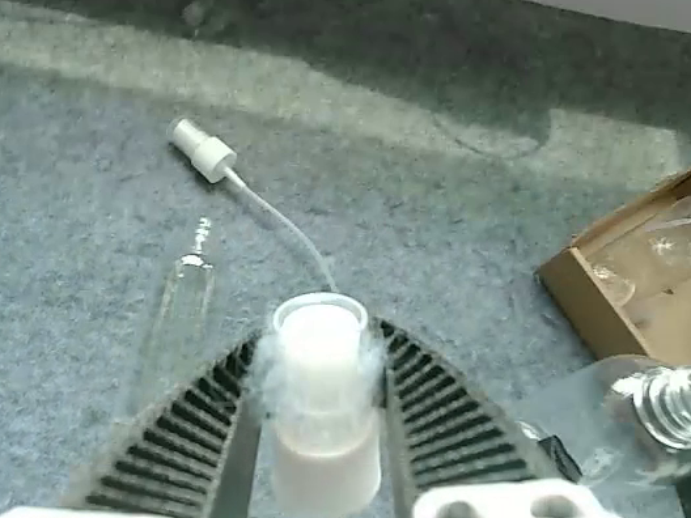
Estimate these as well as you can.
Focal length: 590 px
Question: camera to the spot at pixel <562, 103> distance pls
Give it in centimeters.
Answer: 45.8 centimeters.

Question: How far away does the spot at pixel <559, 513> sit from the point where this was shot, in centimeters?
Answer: Estimated at 8.0 centimeters.

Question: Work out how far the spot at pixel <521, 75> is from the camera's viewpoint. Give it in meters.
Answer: 0.458 meters.

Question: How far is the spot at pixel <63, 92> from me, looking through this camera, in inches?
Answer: Estimated at 14.1 inches.

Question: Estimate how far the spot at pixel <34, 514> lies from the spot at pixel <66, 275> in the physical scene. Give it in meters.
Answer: About 0.271 meters, straight-line.

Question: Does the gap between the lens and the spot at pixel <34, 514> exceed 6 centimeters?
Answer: Yes.

